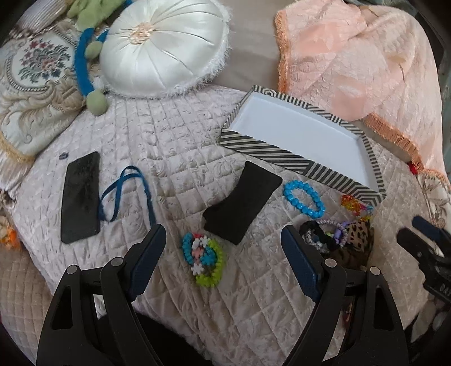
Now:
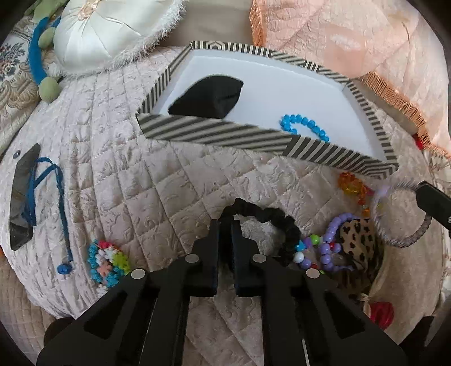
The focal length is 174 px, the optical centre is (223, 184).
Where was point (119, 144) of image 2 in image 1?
[193, 167]
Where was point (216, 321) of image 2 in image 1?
[275, 284]
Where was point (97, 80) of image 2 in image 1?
[150, 106]
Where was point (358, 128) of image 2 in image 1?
[357, 163]
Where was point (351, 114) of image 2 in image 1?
[352, 152]
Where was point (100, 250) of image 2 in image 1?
[196, 239]
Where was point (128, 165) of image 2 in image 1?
[204, 183]
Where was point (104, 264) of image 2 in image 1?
[197, 248]
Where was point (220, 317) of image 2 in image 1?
[277, 281]
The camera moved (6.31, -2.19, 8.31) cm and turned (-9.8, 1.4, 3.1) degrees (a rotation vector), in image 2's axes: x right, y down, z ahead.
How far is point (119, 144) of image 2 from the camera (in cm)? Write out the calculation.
Same point in image 1: (193, 167)
Lens distortion: too large to triangulate
Depth ≈ 16.5 cm
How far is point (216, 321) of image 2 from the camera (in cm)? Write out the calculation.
Same point in image 1: (275, 284)
Lens distortion: too large to triangulate
Depth ≈ 9.8 cm
